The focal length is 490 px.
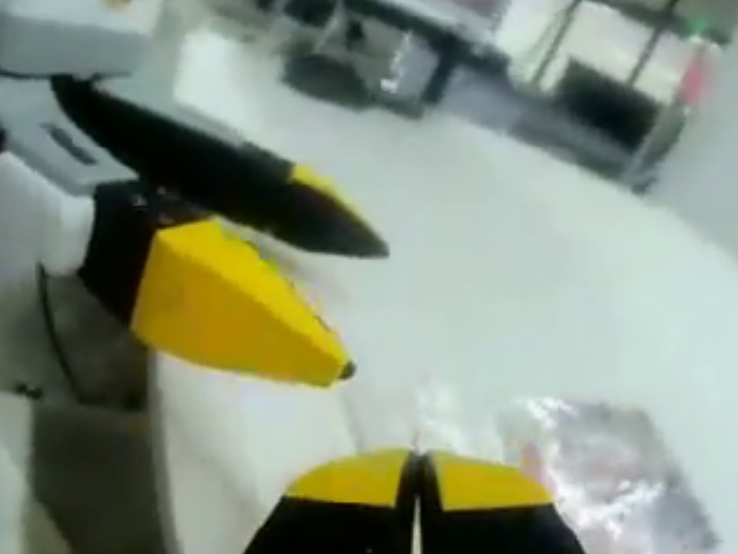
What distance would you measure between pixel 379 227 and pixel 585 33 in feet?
13.901

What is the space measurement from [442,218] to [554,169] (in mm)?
495

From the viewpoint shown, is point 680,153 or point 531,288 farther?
point 680,153

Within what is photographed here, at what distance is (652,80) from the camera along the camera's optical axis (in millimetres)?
2985

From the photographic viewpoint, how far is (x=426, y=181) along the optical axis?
0.390m

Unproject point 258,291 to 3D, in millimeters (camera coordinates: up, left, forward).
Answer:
(-3, 23, 102)

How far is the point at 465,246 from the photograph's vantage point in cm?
31.2

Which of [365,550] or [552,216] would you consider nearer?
[365,550]

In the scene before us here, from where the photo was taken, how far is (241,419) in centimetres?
13.8

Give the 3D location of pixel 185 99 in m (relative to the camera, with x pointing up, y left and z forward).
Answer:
(0.122, 0.132, 0.319)

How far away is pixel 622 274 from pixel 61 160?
440 mm

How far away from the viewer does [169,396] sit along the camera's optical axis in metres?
0.131

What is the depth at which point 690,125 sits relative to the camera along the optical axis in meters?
2.515

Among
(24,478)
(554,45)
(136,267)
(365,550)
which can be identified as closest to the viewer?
(365,550)

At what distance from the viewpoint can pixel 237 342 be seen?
10.1 cm

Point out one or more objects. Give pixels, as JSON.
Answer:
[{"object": "bag", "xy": [606, 466]}]

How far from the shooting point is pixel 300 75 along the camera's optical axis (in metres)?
0.474

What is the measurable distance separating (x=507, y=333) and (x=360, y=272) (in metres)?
0.079
